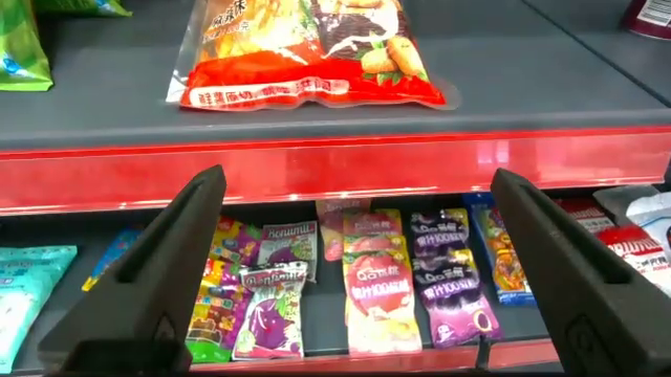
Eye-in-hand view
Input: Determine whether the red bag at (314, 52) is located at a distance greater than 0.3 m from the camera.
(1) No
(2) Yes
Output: (1)
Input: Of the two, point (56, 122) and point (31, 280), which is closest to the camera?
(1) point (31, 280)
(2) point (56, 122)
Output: (2)
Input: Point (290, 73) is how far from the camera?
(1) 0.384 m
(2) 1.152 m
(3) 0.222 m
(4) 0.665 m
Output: (3)
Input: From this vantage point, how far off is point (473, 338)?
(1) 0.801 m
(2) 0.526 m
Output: (2)
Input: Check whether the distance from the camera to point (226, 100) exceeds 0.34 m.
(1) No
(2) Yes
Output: (1)
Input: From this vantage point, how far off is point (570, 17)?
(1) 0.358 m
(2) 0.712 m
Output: (1)
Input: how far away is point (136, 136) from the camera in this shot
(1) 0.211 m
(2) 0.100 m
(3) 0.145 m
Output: (1)
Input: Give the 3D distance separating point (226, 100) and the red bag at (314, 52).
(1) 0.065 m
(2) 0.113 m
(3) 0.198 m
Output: (1)
